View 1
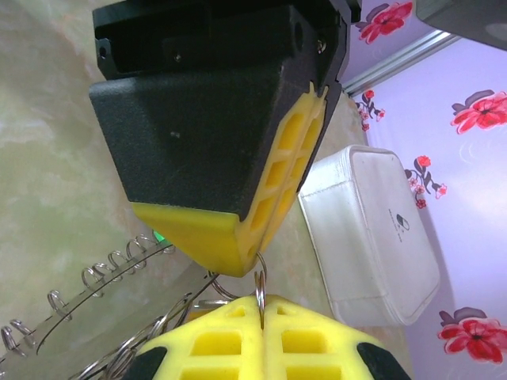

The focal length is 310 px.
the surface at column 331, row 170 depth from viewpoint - 16.9 inches.
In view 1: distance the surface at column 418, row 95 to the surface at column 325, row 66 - 29.5 inches.
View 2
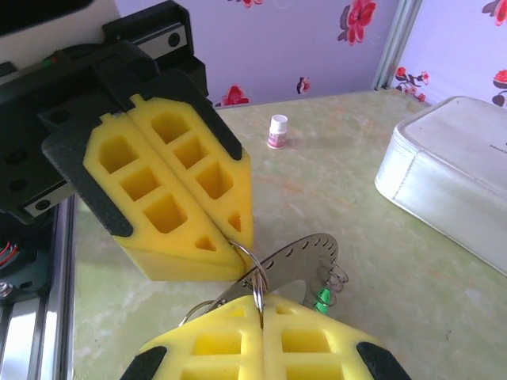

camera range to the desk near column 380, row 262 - 14.1 inches.
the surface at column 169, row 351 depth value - 2.4 inches.
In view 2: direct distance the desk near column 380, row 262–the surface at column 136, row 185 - 13.0 inches.
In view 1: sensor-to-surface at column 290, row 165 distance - 3.5 inches.
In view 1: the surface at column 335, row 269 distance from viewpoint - 16.9 inches.
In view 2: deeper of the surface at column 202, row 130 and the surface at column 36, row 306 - The surface at column 36, row 306.
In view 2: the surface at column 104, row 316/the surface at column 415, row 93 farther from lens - The surface at column 415, row 93.
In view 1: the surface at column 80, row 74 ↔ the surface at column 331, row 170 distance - 12.4 inches.
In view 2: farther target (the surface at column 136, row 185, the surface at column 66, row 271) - The surface at column 66, row 271.
